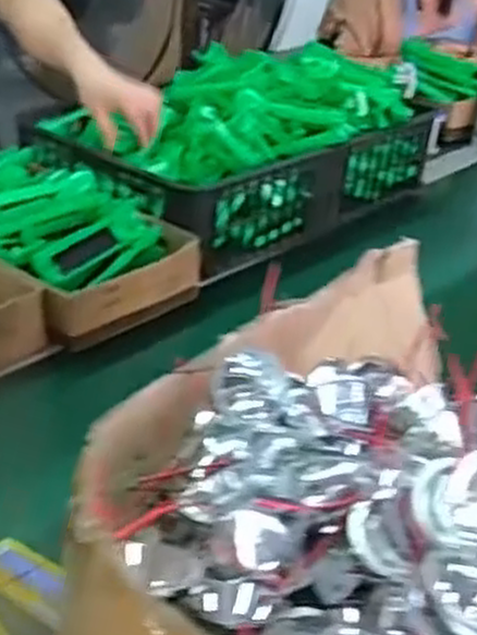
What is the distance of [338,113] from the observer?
4.164 feet

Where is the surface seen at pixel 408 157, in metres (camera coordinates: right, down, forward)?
(0.265, -0.248, 1.364)

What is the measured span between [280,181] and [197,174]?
4.42 inches

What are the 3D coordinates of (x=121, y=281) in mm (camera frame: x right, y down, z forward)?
(-133, -40, 959)

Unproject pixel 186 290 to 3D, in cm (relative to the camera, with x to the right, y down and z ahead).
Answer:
(-6.4, -3.3, 104.9)

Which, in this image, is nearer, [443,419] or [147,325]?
[443,419]

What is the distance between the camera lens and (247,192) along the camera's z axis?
3.683 ft

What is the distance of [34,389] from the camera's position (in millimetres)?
946

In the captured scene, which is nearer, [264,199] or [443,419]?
[443,419]

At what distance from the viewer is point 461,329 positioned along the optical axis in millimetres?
1110

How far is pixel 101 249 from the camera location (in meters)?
1.01

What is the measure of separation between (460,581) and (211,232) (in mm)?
833

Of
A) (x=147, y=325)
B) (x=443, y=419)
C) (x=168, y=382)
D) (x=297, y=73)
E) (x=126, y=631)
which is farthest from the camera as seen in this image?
(x=297, y=73)

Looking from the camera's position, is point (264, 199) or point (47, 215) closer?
point (47, 215)

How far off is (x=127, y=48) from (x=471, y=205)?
2.477ft

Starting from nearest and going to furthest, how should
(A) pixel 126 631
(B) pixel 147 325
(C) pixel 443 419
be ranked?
(A) pixel 126 631, (C) pixel 443 419, (B) pixel 147 325

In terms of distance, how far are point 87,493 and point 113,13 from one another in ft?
4.90

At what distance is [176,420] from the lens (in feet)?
1.63

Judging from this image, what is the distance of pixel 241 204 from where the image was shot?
44.31 inches

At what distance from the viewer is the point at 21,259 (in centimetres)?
97.5

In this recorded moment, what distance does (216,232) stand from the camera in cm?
110.9

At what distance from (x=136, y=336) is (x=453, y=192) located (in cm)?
88.3

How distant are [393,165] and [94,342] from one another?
597 millimetres
